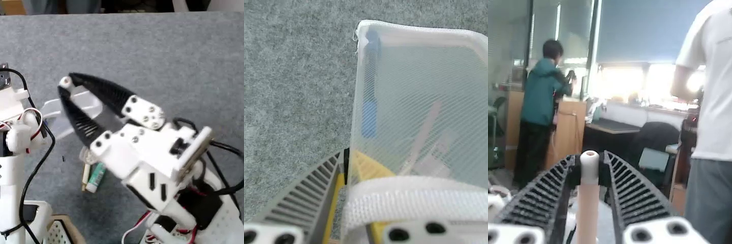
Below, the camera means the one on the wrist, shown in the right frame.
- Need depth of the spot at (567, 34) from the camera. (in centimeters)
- 257.4 cm.
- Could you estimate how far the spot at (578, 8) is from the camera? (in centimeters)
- 256.7 cm.
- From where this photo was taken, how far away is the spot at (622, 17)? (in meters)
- 2.331 m.
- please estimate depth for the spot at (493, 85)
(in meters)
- 2.123 m.
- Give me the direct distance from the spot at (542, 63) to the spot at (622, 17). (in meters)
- 1.078 m.
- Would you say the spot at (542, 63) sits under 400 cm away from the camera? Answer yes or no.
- Yes.
